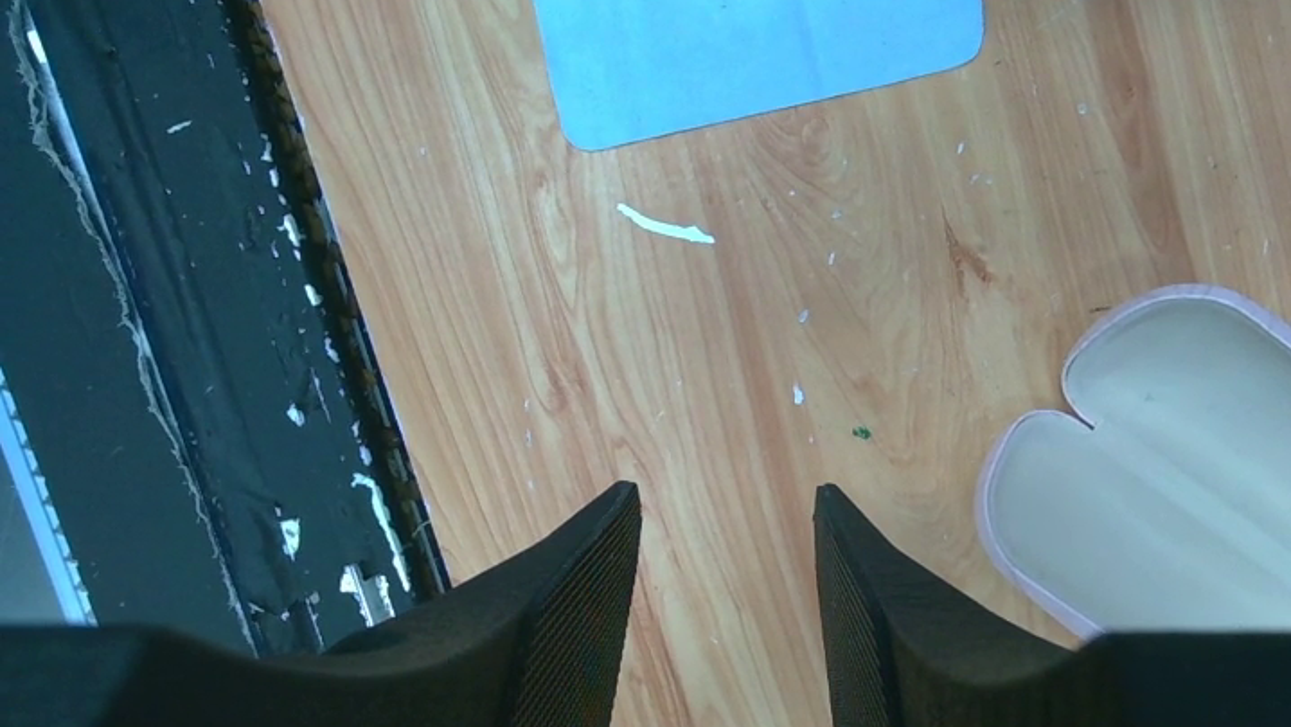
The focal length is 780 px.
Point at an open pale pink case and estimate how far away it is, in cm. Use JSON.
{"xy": [1261, 486], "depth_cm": 24.9}
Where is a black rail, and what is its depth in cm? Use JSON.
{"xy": [164, 333], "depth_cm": 26.9}
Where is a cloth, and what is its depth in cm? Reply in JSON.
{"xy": [757, 36], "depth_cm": 25.0}
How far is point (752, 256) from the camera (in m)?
0.258
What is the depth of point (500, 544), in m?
0.273
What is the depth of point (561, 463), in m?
0.268
